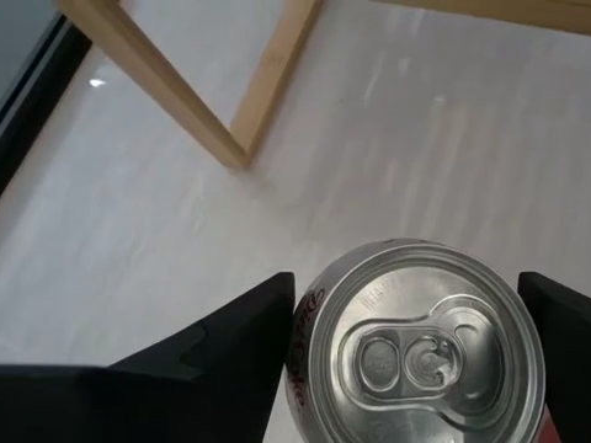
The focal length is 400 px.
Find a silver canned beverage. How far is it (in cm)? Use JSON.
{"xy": [415, 368], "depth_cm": 8.9}
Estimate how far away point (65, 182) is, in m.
0.267
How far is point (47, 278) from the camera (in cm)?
24.8
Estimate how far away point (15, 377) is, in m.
0.036
